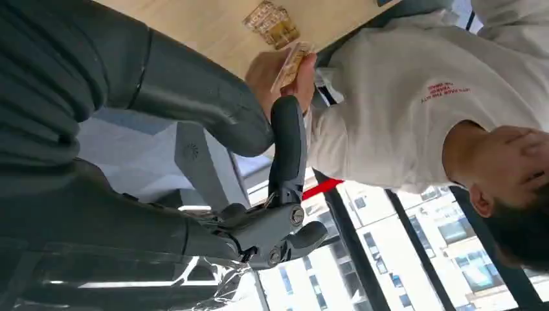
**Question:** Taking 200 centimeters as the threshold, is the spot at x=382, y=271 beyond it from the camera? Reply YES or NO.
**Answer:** YES

